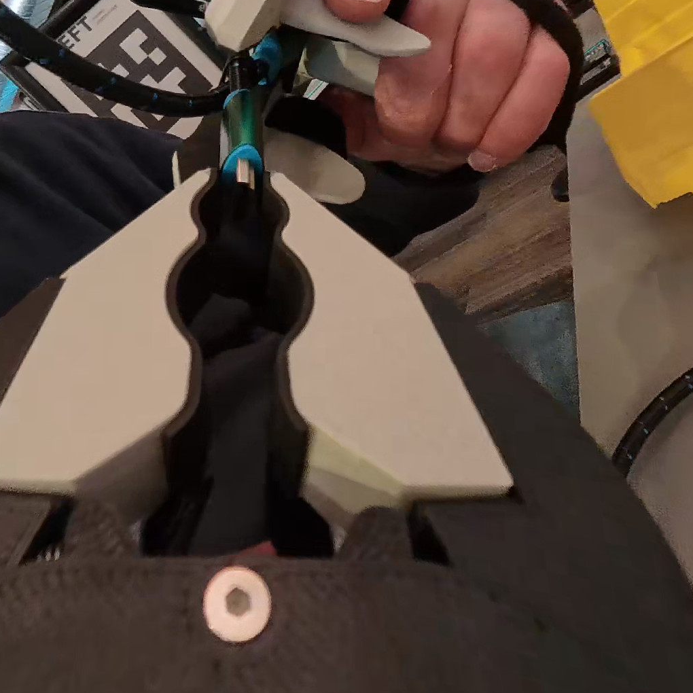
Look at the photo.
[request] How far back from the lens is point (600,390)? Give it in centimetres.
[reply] ~32 cm
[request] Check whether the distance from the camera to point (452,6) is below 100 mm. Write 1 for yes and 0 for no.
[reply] 0
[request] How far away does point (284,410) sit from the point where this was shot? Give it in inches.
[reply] ~3 in
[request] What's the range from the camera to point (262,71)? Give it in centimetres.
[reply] ~15 cm
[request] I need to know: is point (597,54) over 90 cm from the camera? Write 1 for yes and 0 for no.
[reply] 0
